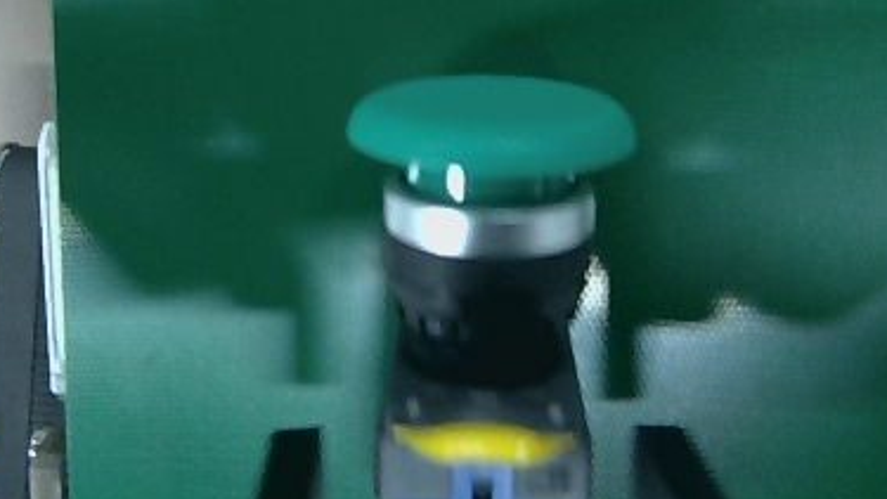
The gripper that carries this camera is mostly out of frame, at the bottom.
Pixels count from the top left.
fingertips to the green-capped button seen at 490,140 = 0.052m
